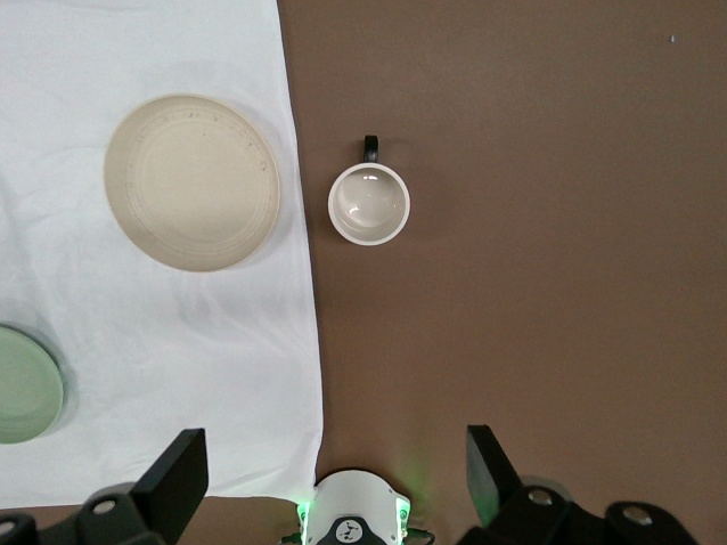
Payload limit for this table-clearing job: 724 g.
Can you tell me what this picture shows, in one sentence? A beige plate and part of a green plate sit on a white cloth, with a black-handled cup beside them on a brown surface and my open gripper at the bottom edge.
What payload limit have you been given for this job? 724 g
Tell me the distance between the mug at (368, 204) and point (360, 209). The segment joining the mug at (368, 204) and point (360, 209) has a length of 12 mm.
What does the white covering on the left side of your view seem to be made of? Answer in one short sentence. It seems to be made of fabric.
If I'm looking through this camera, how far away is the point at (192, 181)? The point at (192, 181) sits 591 mm from the camera.
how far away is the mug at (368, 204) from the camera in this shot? Seen from the camera, the mug at (368, 204) lies at a depth of 596 mm.
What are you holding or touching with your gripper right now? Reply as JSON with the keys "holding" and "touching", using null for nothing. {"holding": null, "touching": null}
